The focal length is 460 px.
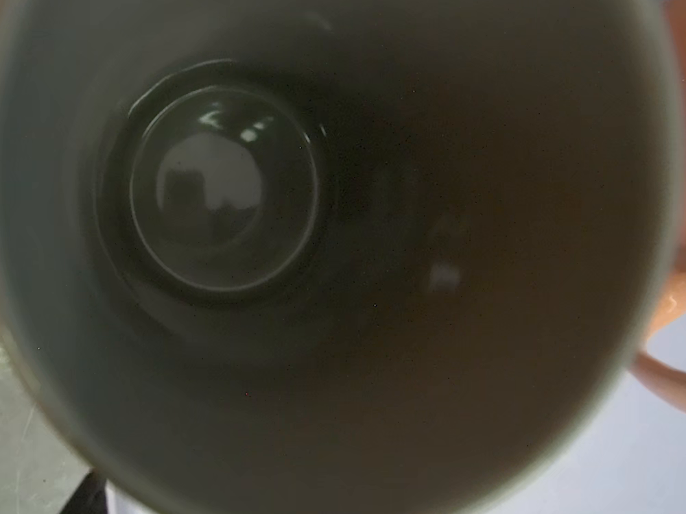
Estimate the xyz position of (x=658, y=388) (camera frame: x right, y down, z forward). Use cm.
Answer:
(7.5, 3.0, 14.5)

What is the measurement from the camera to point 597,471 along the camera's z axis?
22.6cm

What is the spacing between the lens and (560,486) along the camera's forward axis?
22.1cm

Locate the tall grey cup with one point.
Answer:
(284, 186)

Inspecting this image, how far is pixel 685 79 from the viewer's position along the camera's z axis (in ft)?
0.479

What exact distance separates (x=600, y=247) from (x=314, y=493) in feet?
0.155

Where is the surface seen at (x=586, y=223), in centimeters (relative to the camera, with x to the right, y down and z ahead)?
(3.1, -0.4, 7.3)

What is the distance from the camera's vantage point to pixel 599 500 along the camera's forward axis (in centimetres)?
22.8

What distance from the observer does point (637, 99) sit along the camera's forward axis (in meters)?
0.065

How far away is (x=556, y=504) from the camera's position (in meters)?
0.221

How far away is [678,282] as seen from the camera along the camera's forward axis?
0.160 meters

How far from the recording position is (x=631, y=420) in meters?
0.228
